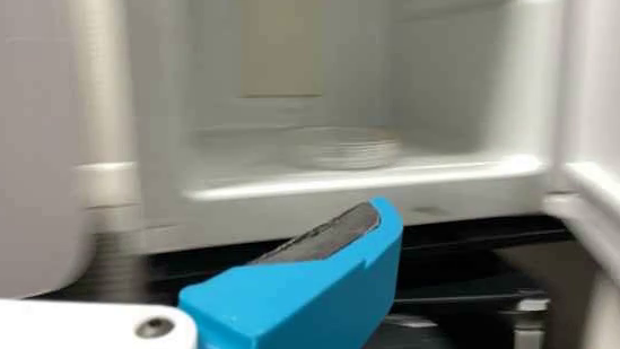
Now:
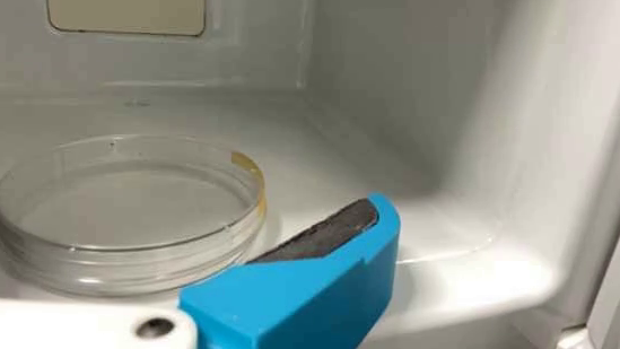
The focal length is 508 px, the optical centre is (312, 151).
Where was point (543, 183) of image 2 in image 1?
[526, 120]
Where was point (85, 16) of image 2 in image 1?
[254, 86]
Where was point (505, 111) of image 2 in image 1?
[503, 93]
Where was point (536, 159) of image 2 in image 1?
[521, 110]
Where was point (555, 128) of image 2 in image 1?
[526, 92]
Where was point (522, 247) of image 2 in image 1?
[521, 155]
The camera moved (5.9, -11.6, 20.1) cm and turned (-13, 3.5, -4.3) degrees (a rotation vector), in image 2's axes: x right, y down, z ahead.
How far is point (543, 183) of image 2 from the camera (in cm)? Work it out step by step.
Match in image 1: (526, 120)
Lens distortion: small
With the camera's turn undone = (526, 120) rotated by (13, -3.5, 4.3) degrees = (503, 18)
Shift in y = 18 - 183 = -165 px
Pixels from centre = 18 - 151 = -133 px
Depth = (focal length * move down - pixels from centre * move ahead) / shift = (508 * (-11.6) - (-133) * 20.1) / (-165) = (-5892.8 - (-2673.3)) / (-165) = -3219.5 / (-165) = 19.5 cm
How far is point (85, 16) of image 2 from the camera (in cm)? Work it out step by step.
Match in image 1: (254, 86)
Lens distortion: small
With the camera's turn undone = (254, 86) rotated by (13, -3.5, 4.3) degrees = (228, -44)
Shift in x = 228 - 85 = 143 px
Pixels from centre = 228 - 312 = -84 px
Depth = (focal length * move right - pixels from centre * move ahead) / shift = (508 * 5.9 - (-84) * 20.1) / 143 = (2997.2 - (-1688.4)) / 143 = 4685.6 / 143 = 32.8 cm
